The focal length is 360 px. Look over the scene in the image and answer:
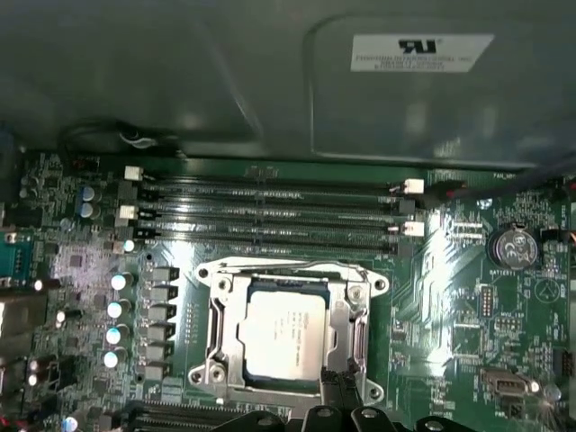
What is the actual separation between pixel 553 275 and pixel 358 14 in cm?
17.6

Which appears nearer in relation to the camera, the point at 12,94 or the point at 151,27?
the point at 151,27

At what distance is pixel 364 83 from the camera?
10.4cm

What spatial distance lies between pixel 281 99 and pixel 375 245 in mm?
97

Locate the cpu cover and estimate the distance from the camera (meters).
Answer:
(348, 310), 0.180 meters

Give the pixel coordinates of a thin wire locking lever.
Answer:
[283, 266]

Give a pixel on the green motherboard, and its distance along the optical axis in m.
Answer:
(469, 297), 0.183 m

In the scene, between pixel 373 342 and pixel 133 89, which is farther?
pixel 373 342

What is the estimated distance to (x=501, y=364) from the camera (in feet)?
0.589

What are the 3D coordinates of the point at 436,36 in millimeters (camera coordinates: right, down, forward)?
(33, -41, 79)

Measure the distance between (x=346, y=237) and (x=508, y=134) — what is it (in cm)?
8.6

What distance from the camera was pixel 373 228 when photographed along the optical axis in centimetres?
18.7

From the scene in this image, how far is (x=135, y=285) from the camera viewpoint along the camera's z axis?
0.197 m

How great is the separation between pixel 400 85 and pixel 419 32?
0.085ft

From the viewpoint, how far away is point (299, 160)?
7.64 inches

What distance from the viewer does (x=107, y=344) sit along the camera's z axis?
0.641 ft

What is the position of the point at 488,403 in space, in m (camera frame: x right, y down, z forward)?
(0.101, 0.093, 0.179)

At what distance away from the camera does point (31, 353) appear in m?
0.199

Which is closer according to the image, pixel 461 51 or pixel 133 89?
pixel 461 51

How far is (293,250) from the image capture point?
190 millimetres
